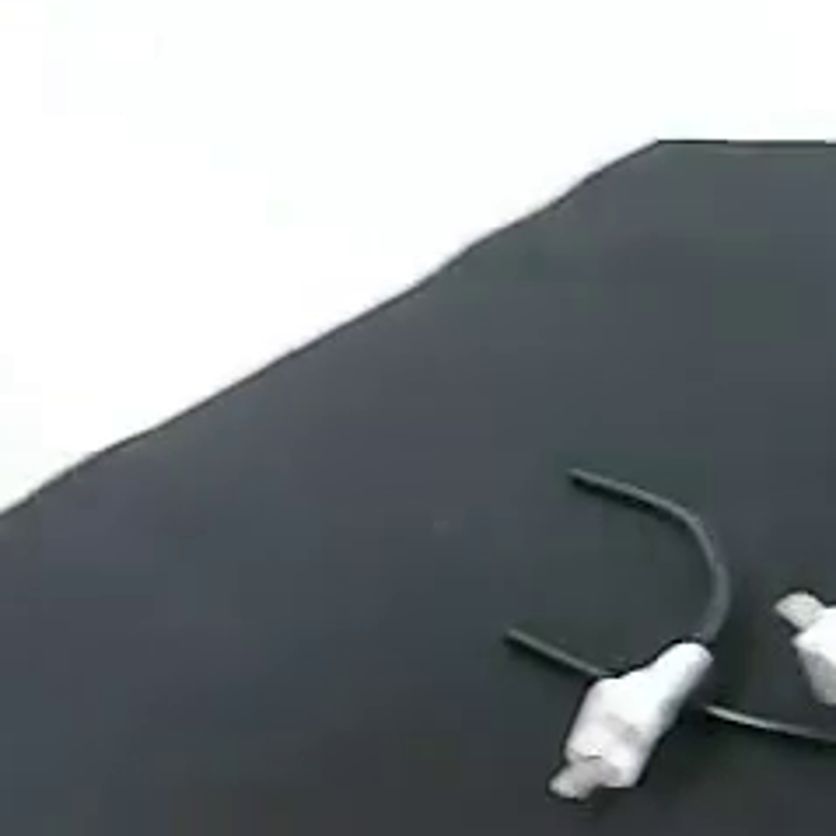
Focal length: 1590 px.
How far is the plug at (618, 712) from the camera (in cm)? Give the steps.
Physical size ≈ 1.9 cm
Opposite edges: (586, 692), (660, 740)
Size in the image = √((660 − 586)² + (740 − 692)²) = 88 px
Depth = focal length × physical size ÷ size in the image = 1590 × 1.9 ÷ 88 = 34.3 cm
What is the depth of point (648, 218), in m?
0.648
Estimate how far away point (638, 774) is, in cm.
34.8
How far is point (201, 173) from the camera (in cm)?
101.2
